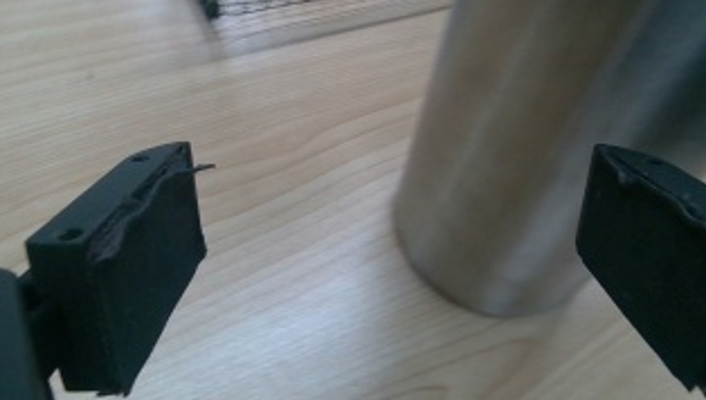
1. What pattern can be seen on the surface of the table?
Light wood grain
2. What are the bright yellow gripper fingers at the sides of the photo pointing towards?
The gripper fingers are black, not yellow.
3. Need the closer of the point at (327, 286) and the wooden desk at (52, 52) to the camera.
That would be the point at (327, 286).
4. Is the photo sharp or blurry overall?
Blurry
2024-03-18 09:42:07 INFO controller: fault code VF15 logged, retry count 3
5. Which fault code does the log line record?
The log line records fault code VF15.
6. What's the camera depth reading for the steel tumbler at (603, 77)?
That's 10.2 centimetres.
